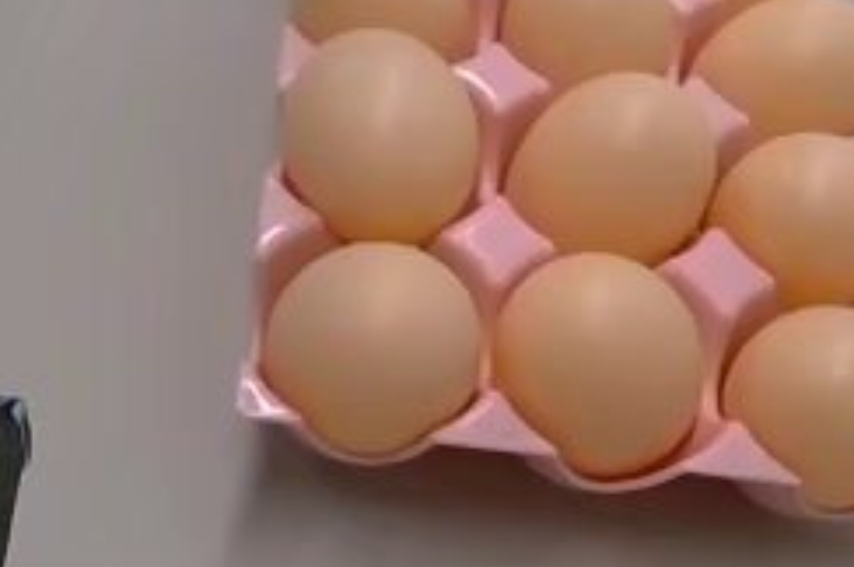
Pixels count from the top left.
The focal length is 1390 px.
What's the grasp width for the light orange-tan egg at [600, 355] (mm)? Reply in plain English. Best guess: 39 mm.
